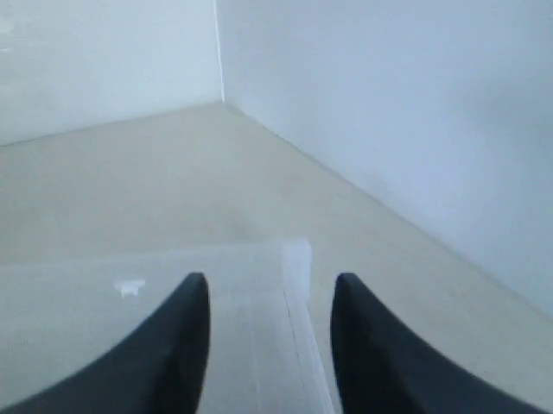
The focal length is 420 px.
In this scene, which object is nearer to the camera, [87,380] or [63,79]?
[87,380]

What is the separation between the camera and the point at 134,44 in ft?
2.60

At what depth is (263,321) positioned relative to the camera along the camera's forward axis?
16.82 inches

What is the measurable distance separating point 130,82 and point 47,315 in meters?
0.52

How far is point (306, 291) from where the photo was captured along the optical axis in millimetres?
463

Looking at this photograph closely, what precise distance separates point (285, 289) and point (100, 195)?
0.33 m

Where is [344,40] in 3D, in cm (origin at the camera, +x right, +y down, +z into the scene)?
(9.1, -19.7, 56.3)

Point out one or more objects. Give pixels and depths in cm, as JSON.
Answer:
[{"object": "box", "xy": [294, 254], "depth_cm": 43.7}]

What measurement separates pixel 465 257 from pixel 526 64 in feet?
0.74

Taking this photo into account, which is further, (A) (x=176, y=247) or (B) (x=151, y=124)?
(B) (x=151, y=124)

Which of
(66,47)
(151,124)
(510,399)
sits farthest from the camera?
(151,124)

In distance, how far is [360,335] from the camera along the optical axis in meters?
0.09

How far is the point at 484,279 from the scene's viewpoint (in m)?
0.48

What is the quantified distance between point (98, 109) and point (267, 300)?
1.851 ft

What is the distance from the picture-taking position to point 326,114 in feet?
2.12

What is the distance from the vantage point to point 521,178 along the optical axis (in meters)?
0.41

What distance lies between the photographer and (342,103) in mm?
606

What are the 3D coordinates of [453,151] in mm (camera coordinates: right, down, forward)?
(194, -42, 466)
